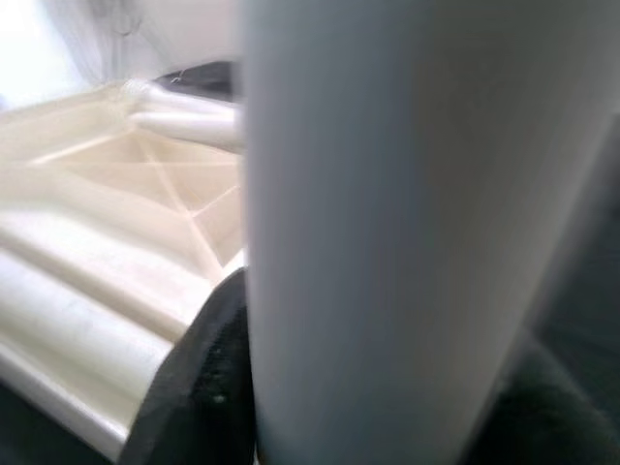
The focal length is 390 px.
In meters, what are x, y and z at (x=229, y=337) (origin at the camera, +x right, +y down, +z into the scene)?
(-0.013, 0.017, 0.062)

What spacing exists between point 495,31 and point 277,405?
0.055 metres

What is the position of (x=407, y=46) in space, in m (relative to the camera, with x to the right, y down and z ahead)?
(0.010, -0.018, 0.039)

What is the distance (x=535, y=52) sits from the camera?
39 millimetres

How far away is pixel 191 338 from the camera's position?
0.210 ft

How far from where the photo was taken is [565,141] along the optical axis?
0.156 feet

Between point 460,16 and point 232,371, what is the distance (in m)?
0.054

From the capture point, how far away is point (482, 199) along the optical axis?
0.046 m

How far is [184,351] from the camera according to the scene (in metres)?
0.062

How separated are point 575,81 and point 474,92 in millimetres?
12

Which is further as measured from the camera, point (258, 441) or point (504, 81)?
point (258, 441)

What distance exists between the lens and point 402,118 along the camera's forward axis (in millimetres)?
42

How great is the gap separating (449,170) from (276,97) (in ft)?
0.075

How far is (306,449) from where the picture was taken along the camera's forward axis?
59mm

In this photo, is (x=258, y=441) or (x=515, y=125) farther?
(x=258, y=441)

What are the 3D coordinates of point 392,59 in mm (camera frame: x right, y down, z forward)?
(8, -17, 40)

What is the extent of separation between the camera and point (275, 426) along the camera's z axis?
0.060 meters

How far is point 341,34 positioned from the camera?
0.042m

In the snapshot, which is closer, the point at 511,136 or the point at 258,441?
the point at 511,136
